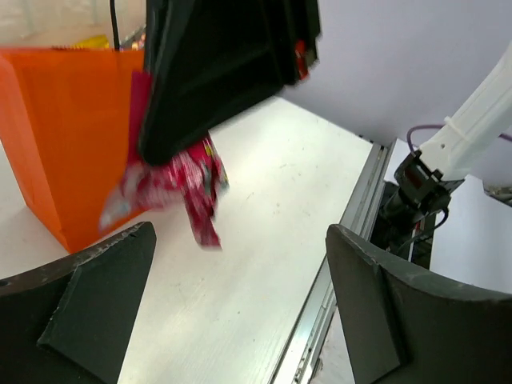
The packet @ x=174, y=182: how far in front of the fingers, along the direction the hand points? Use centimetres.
1.9 centimetres

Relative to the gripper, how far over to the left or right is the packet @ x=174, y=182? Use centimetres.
Left: 3.1 centimetres

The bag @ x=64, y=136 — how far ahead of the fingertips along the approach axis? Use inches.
5.3 inches

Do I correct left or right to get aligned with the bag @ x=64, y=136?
Left

